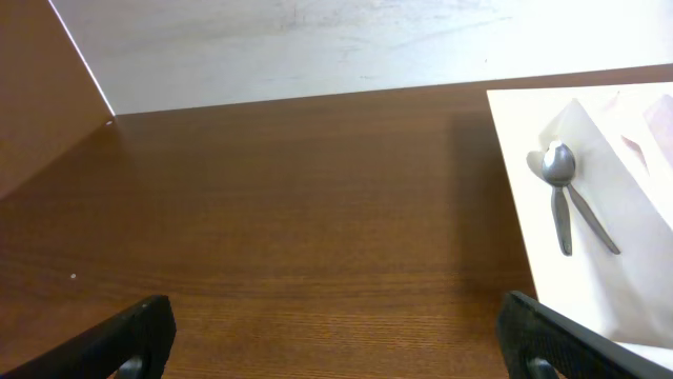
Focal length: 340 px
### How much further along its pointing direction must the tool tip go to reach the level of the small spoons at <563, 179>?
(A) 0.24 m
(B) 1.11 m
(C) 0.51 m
(A)

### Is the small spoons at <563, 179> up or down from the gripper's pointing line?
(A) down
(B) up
(A)

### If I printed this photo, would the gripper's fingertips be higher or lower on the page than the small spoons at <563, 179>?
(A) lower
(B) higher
(A)

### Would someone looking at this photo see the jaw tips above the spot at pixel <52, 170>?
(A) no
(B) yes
(A)

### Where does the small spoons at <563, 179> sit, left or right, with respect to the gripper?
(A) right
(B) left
(A)

